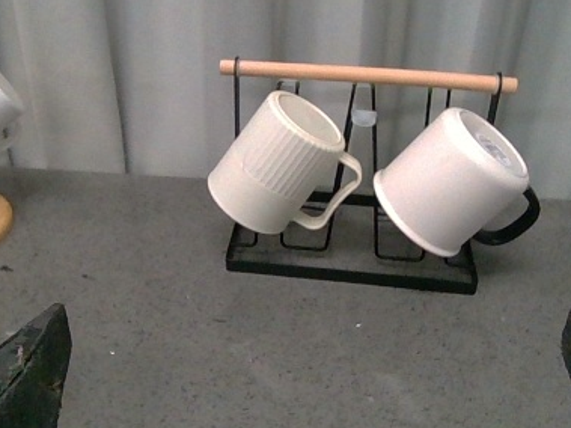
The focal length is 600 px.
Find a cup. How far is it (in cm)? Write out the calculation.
Pixel: (290, 148)
Edges: (247, 226), (329, 120)
Span in pixels = √((329 − 247)² + (226 − 120)²) = 134 px
Physical span ≈ 11.1 cm
Depth = focal length × physical span / span in pixels = 600 × 11.1 / 134 = 49.7 cm
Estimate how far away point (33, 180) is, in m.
0.687
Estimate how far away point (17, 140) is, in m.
0.695
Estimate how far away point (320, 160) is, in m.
0.471
